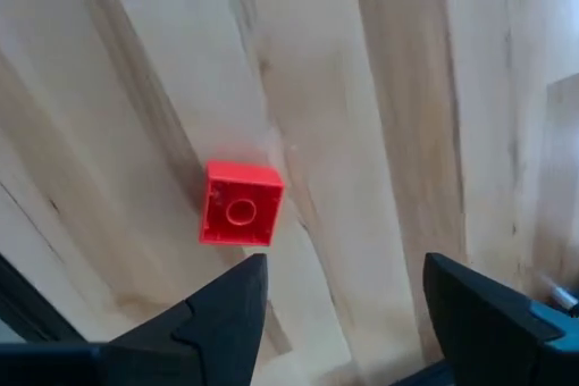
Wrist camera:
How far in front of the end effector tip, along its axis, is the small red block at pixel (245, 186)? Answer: It's 5.1 centimeters.
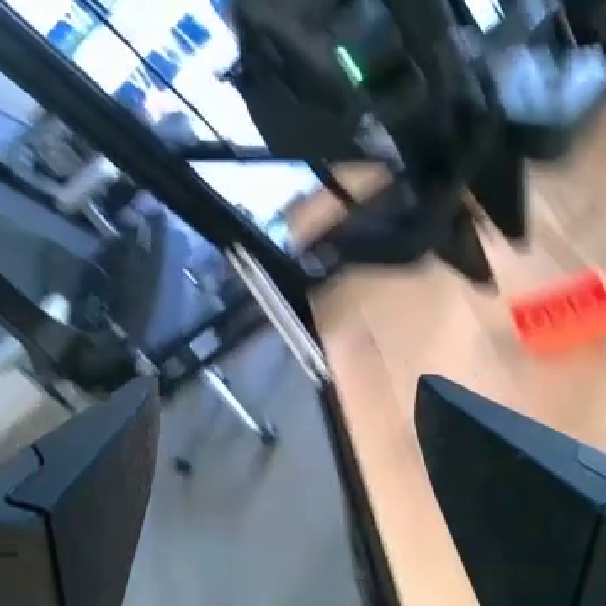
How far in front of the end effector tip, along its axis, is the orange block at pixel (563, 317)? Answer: It's 25.6 centimeters.
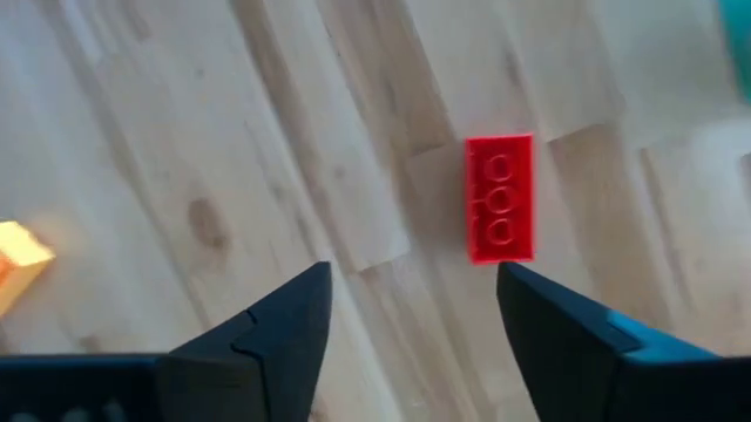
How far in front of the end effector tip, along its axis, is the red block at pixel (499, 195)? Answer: It's 8.7 centimeters.
